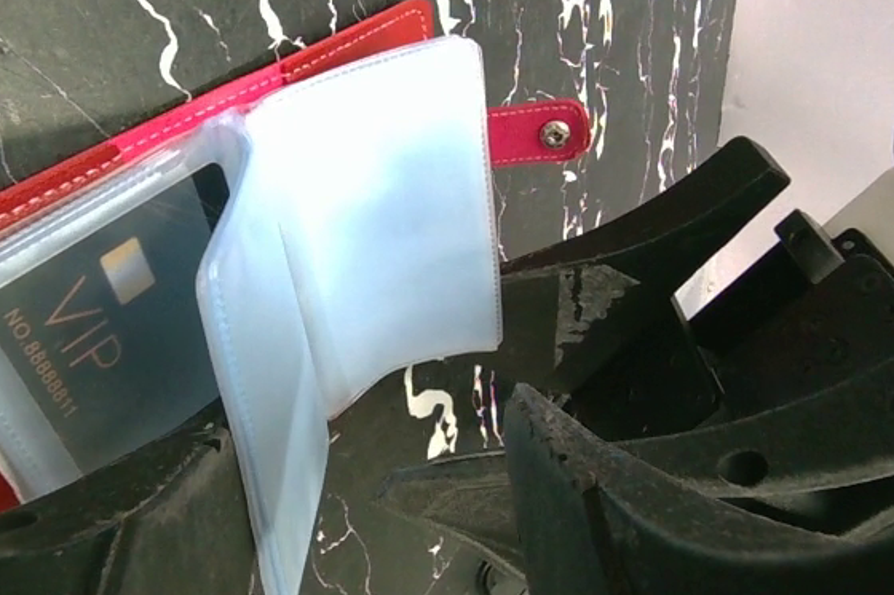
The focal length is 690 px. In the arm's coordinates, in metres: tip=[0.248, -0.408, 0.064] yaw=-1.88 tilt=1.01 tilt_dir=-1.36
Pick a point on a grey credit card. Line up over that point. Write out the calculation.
Grey credit card: at (91, 321)
Going straight down, the gripper lands at: (237, 329)
Gap right in the image ≈ -0.040 m
Gap up in the image ≈ 0.021 m
Image right, in the arm's axes = (cos(yaw), sin(yaw)) = (cos(-1.88), sin(-1.88)) = (-0.304, -0.953)
Image up, in the arm's axes = (-sin(yaw), cos(yaw)) = (0.953, -0.304)
Move = gap right × image right + gap up × image up = -0.040 × (-0.304, -0.953) + 0.021 × (0.953, -0.304) = (0.032, 0.032) m
Goal = tip + move = (0.248, -0.408) + (0.032, 0.032) = (0.280, -0.376) m
Distance to move = √(0.032² + 0.032²) = 0.045 m
Lined up already (within 0.02 m)? 0.045 ≥ 0.02, so no
